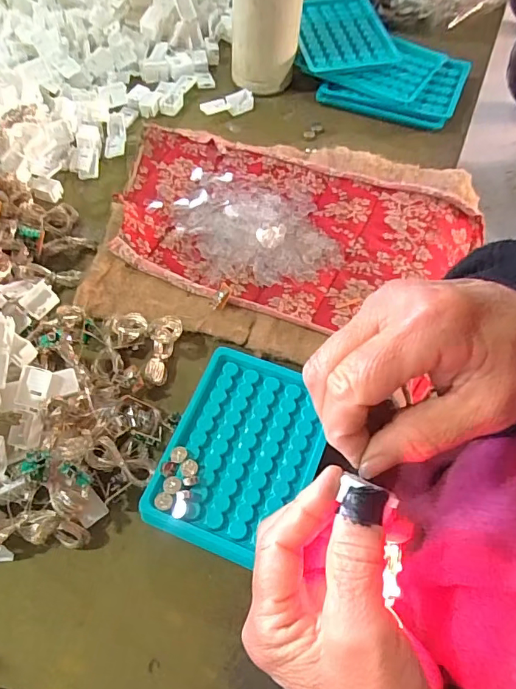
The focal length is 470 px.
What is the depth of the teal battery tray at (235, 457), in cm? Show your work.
Opposite edges: (287, 368), (198, 546)
Physical size ≈ 13.6 cm
Apparent size = sqrt((287 - 198)^2 + (546 - 368)^2) = 199 px
Depth = focal length * physical size / apparent size = 470 * 13.6 / 199 = 32.1 cm
